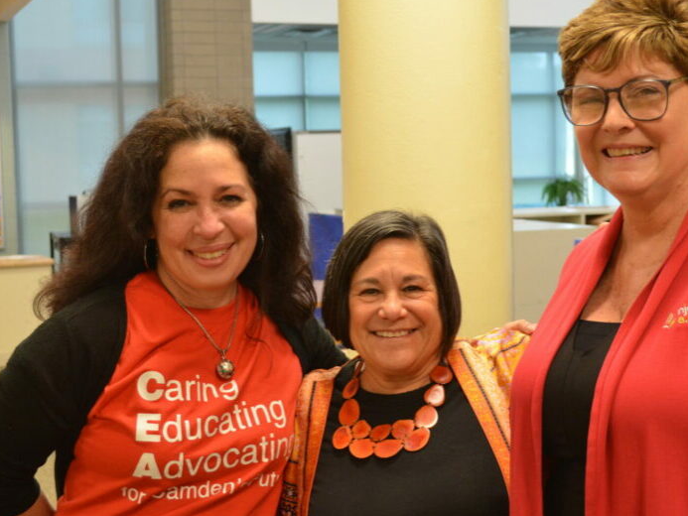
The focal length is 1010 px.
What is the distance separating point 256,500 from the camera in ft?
5.81

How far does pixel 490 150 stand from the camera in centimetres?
261

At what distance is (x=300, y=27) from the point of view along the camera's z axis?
11758 mm

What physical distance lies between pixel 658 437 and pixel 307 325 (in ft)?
2.75

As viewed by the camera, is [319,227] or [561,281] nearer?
[561,281]

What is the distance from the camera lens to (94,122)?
1066 centimetres

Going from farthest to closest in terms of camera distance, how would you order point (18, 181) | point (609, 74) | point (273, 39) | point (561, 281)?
point (273, 39)
point (18, 181)
point (561, 281)
point (609, 74)

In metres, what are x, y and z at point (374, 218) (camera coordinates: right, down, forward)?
(0.06, -0.07, 1.86)

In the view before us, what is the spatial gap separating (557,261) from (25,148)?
6.84 meters

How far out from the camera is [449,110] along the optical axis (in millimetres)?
2556

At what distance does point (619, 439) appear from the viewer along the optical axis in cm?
143

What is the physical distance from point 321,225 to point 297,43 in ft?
24.0

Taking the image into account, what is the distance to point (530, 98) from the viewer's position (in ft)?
47.2

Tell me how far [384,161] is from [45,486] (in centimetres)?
369

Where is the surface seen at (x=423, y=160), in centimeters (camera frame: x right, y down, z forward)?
(20, -25, 256)

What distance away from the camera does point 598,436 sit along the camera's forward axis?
145cm

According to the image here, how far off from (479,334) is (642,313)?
1.21m

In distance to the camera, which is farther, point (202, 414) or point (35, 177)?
point (35, 177)

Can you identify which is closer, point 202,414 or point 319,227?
point 202,414

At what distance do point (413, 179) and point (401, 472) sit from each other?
1001 mm

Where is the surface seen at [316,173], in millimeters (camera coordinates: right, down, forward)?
(-266, -815, 9727)

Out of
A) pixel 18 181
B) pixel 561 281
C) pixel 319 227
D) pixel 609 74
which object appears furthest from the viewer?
pixel 18 181

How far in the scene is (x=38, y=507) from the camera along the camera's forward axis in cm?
189
